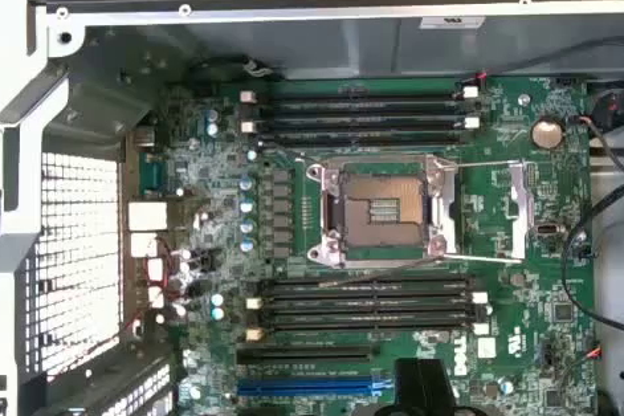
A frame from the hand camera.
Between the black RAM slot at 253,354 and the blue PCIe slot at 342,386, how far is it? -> around 6.3 cm
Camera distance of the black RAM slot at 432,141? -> around 35.9 cm
